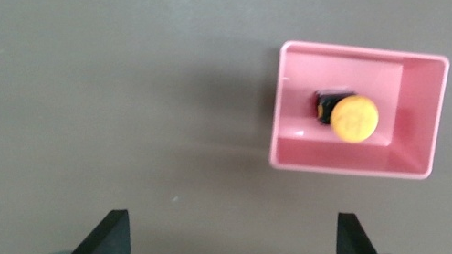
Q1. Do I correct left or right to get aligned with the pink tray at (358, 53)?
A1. Right

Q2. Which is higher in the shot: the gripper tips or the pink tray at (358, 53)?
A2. The pink tray at (358, 53)

